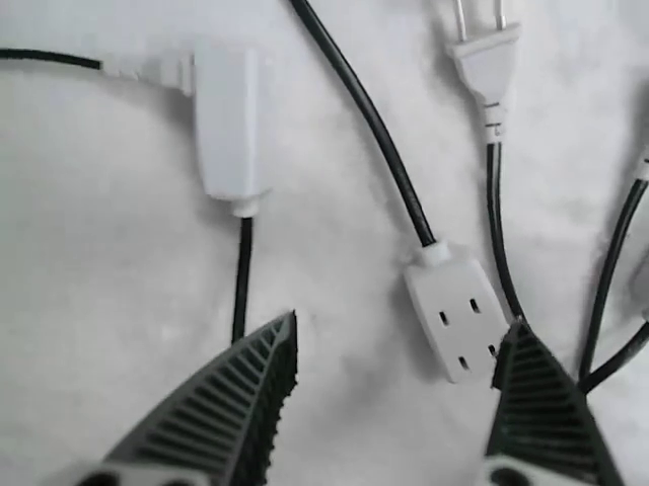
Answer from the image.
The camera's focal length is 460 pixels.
Q: Give an estimate of the distance between point <513, 54> and point <526, 350>. In inches, please. Round it. Return JSON.
A: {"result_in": 3}
Q: Tell me which of point <526, 350> and point <246, 317> sits nearer to the lens. Return JSON.
A: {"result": "point <526, 350>"}
Q: Point <379, 360> to point <348, 322>, how far? In inches, please. Round it. Return JSON.
A: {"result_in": 1}
